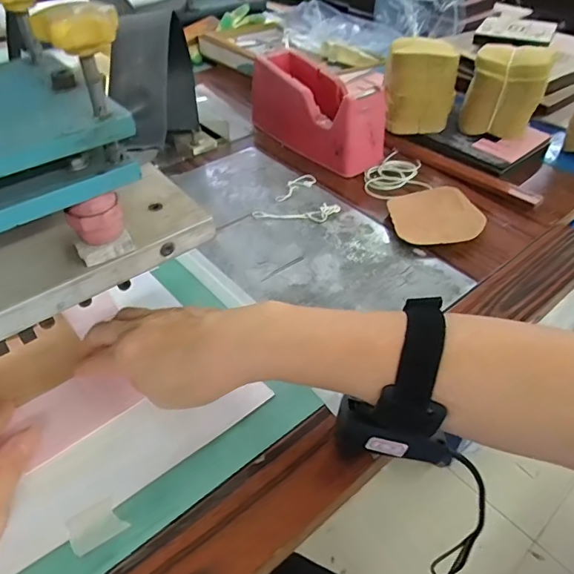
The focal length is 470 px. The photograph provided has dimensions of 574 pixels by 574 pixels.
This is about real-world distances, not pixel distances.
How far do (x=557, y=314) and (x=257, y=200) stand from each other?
0.837 meters

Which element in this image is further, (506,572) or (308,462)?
(506,572)

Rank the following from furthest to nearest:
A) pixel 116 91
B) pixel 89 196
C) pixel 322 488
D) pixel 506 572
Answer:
pixel 506 572 > pixel 116 91 > pixel 322 488 > pixel 89 196

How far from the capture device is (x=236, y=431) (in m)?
0.332

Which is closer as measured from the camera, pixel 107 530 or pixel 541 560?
pixel 107 530

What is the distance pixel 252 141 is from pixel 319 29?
312 mm

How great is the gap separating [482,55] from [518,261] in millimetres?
259

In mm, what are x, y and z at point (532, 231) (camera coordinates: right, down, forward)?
(262, -60, 503)

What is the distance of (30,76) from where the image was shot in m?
0.289

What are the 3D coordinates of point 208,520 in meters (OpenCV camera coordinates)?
(-0.048, 0.144, 0.291)

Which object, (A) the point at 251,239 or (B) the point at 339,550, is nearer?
(A) the point at 251,239

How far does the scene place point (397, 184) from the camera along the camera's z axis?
0.560 m

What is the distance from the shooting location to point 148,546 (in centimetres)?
28.3

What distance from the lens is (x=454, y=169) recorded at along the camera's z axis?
1.871ft

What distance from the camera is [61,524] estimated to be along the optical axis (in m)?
0.283

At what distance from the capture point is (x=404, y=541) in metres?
0.946

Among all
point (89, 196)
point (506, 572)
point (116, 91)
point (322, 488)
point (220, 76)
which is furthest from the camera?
point (506, 572)

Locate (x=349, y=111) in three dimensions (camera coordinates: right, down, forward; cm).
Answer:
(7.0, -19.5, 52.5)

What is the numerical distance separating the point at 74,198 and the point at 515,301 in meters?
0.373

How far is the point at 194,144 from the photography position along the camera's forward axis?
2.017ft

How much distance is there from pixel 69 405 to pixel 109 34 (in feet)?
0.823

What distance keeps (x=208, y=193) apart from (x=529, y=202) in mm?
360

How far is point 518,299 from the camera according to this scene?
0.431m
